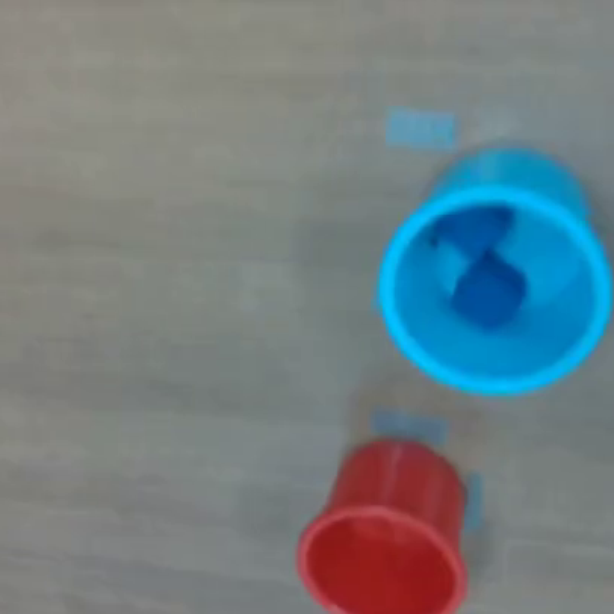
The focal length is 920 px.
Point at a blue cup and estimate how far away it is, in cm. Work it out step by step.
Position in the image: (551, 245)
Opposite edges: (452, 167), (531, 389)
Size in the image = sqrt((531 - 452)**2 + (389 - 167)**2) = 236 px
Actual size ~ 10.8 cm
Distance = focal length * actual size / size in the image = 920 * 10.8 / 236 = 42.1 cm
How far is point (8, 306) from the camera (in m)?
0.559
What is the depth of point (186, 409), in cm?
57.3
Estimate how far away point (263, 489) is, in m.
0.596
